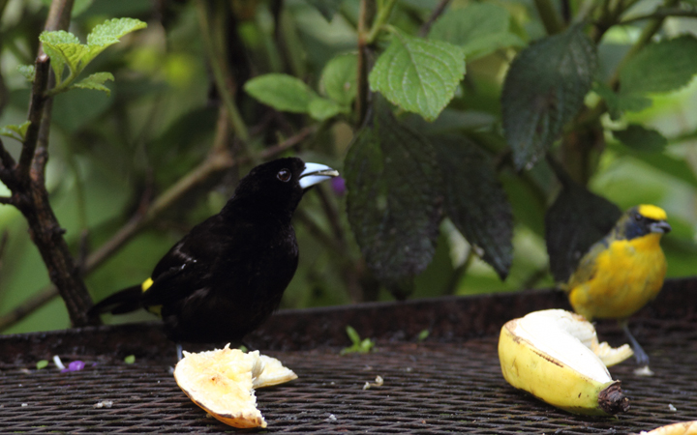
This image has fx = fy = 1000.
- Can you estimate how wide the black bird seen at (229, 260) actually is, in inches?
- 2.8 in
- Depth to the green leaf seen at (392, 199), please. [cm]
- 66.6 cm
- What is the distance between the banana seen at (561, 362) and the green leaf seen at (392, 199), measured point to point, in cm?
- 17.5 cm
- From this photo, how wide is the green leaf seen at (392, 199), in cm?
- 6.1 cm
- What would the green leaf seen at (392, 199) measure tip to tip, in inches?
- 5.2 in
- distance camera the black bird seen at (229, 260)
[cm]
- 61.5 cm
